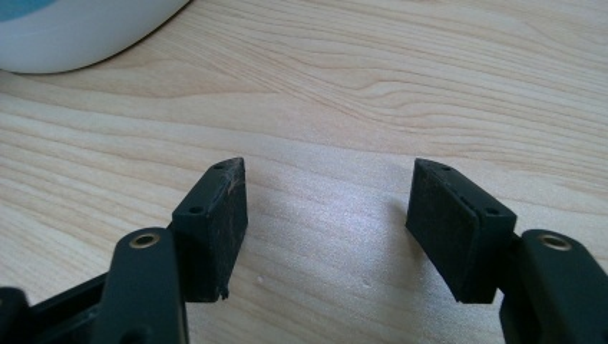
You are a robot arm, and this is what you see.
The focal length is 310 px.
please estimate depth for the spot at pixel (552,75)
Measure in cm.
14.3 centimeters
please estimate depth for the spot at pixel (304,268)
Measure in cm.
10.0 centimeters
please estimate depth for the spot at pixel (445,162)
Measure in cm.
12.0 centimeters
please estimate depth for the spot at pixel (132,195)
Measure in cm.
11.2 centimeters
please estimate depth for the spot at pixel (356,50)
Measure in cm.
14.9 centimeters
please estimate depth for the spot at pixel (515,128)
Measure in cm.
12.8 centimeters
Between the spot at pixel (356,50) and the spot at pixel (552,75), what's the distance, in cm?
9.1 centimeters
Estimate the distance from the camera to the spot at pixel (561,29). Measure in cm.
15.9 centimeters
